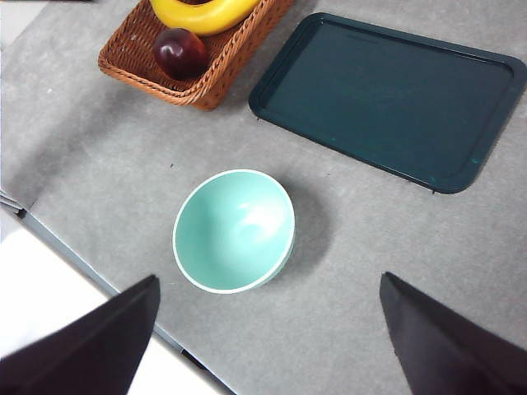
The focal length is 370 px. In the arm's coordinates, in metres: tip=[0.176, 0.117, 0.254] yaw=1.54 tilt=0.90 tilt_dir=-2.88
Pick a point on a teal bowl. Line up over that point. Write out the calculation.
Teal bowl: at (235, 231)
Going straight down, the gripper lands at: (359, 352)
Gap right in the image ≈ -0.117 m
Gap up in the image ≈ 0.118 m
Image right, in the arm's axes = (cos(yaw), sin(yaw)) = (cos(1.54), sin(1.54)) = (0.031, 1.000)
Image up, in the arm's axes = (-sin(yaw), cos(yaw)) = (-1.000, 0.031)
Move = gap right · image right + gap up · image up = -0.117 · (0.031, 1.000) + 0.118 · (-1.000, 0.031) = (-0.122, -0.113) m
New position = tip + move = (0.176, 0.117) + (-0.122, -0.113) = (0.054, 0.004) m
Length of the move = √((-0.122)² + (-0.113)²) = 0.166 m
Already lined up (within 0.02 m)? 0.166 ≥ 0.02, so no
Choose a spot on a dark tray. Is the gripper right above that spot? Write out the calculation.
Dark tray: at (387, 99)
Going straight down, the gripper lands at: (359, 352)
Gap right in the image ≈ 0.056 m
Gap up in the image ≈ 0.252 m
Image right, in the arm's axes = (cos(yaw), sin(yaw)) = (cos(1.54), sin(1.54)) = (0.031, 1.000)
Image up, in the arm's axes = (-sin(yaw), cos(yaw)) = (-1.000, 0.031)
Move = gap right · image right + gap up · image up = 0.056 · (0.031, 1.000) + 0.252 · (-1.000, 0.031) = (-0.250, 0.064) m
New position = tip + move = (0.176, 0.117) + (-0.250, 0.064) = (-0.074, 0.181) m
Length of the move = √((-0.250)² + 0.064²) = 0.258 m
Lined up (within 0.02 m)? 0.258 ≥ 0.02, so no
